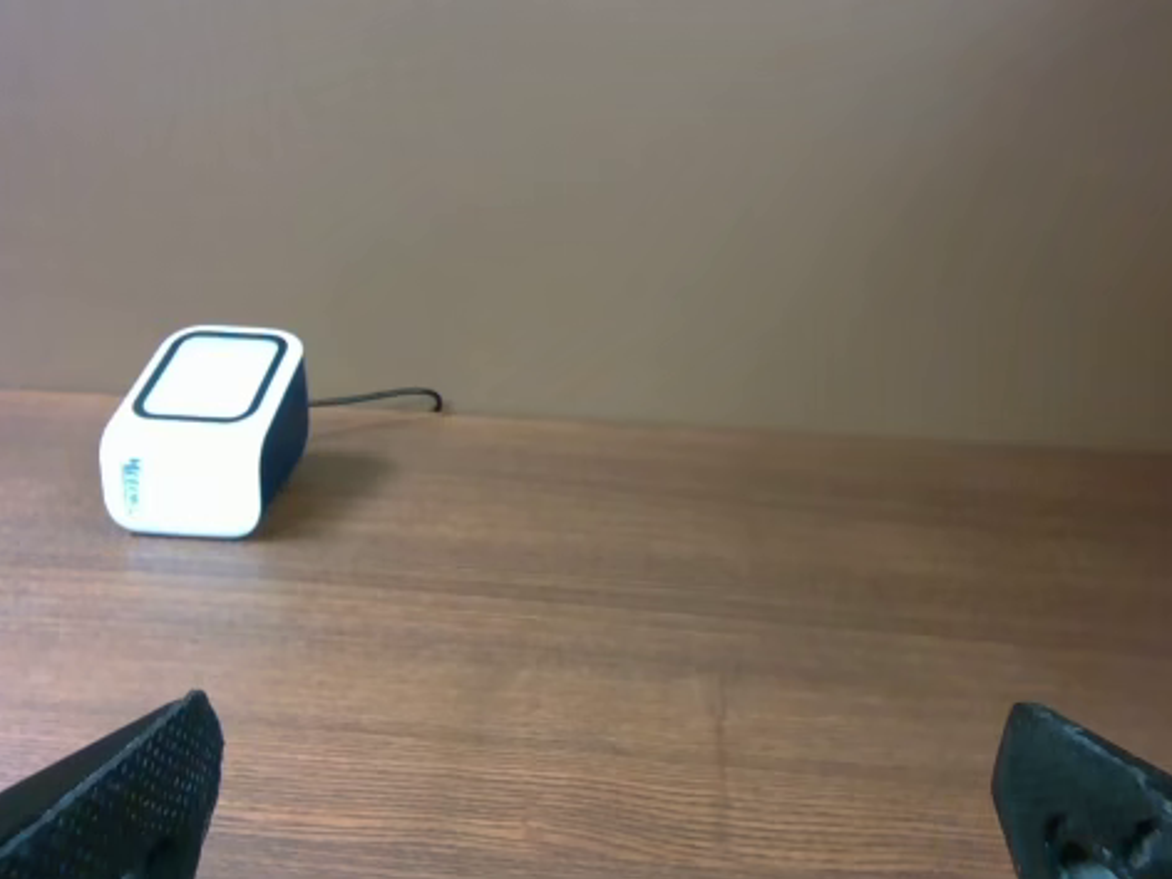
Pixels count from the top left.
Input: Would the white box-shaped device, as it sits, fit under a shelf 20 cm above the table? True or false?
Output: true
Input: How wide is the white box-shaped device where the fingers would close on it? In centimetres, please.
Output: 11.2
